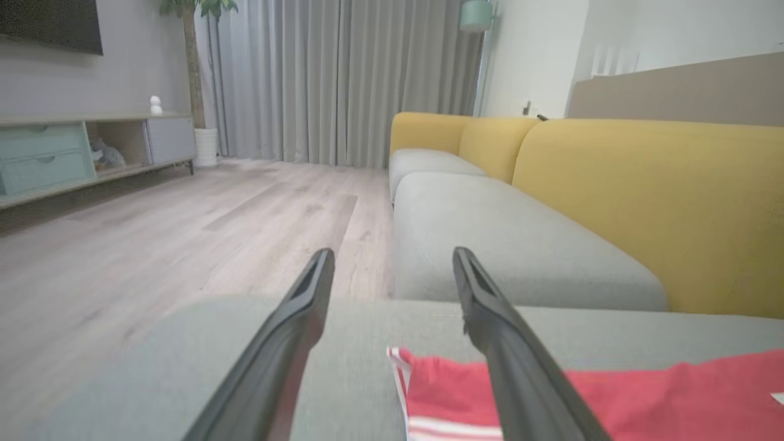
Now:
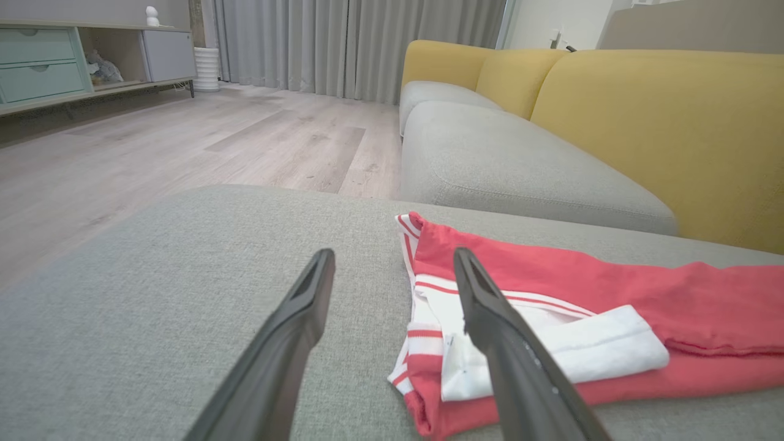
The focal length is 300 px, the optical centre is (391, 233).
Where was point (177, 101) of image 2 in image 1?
[177, 180]
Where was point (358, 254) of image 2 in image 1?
[353, 387]
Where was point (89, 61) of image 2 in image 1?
[94, 149]
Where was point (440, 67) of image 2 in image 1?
[424, 135]
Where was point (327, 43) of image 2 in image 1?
[319, 118]
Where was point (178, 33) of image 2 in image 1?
[180, 119]
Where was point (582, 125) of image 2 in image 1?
[561, 188]
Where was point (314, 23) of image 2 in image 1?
[306, 102]
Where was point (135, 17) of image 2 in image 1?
[139, 104]
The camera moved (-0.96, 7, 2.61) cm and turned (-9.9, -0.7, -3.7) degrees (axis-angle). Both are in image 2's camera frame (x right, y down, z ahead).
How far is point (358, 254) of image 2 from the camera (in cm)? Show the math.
In image 1: (353, 387)
Lens distortion: small
Corrected for the turn = (353, 387) rotated by (9.9, 0.7, 3.7) degrees = (352, 324)
Disparity in y = 324 - 254 = 70 px
Pixels from centre = 324 - 233 = 91 px
Depth = (focal length * move down - pixels from centre * move ahead) / disparity = (300 * 7 - 91 * 2.61) / 70 = (2100 - 237.51) / 70 = 1862.49 / 70 = 26.6 cm
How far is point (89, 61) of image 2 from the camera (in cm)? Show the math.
In image 1: (94, 149)
Lens distortion: too large to triangulate
Estimated depth ≈ 166.4 cm
